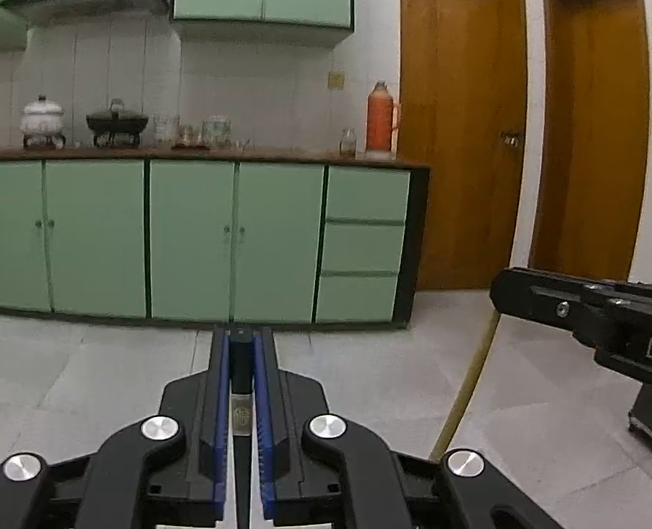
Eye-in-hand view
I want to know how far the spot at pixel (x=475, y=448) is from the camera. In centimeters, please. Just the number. 131.2
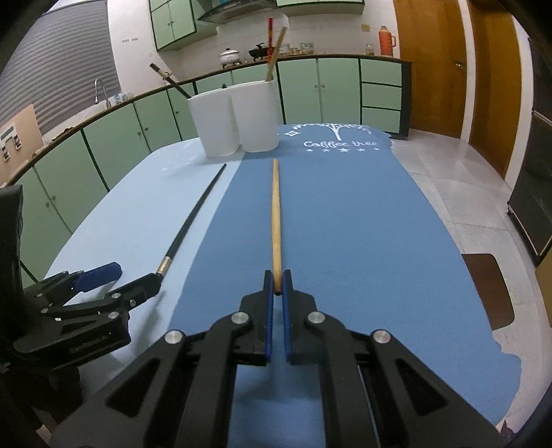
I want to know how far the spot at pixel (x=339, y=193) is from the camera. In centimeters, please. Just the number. 23.2
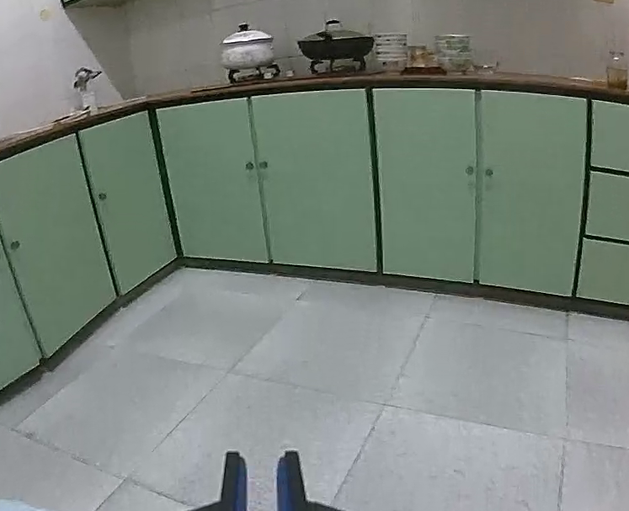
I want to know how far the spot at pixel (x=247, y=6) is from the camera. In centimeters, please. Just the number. 227.3
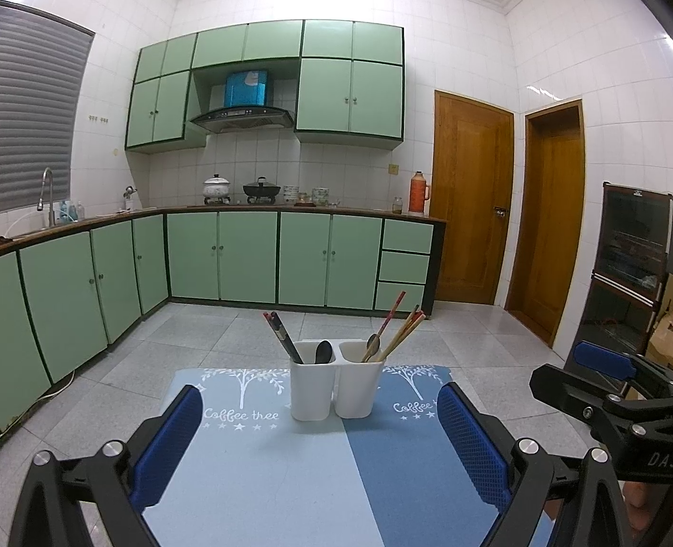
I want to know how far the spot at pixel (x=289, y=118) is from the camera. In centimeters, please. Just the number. 202.8
